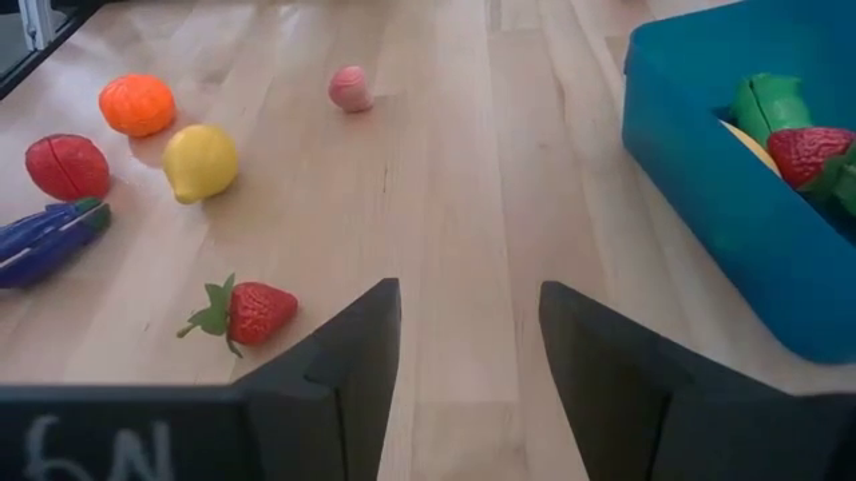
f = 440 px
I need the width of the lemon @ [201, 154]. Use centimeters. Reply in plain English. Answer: It measures about 4.5 cm.
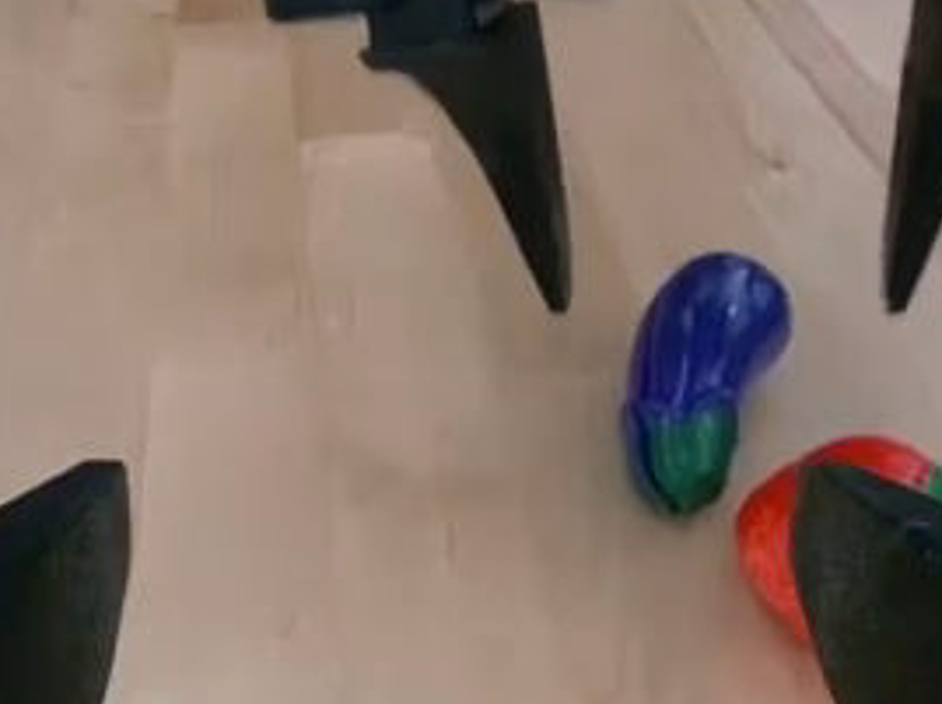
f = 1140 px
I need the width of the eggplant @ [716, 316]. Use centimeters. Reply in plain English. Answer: It measures about 2.8 cm.
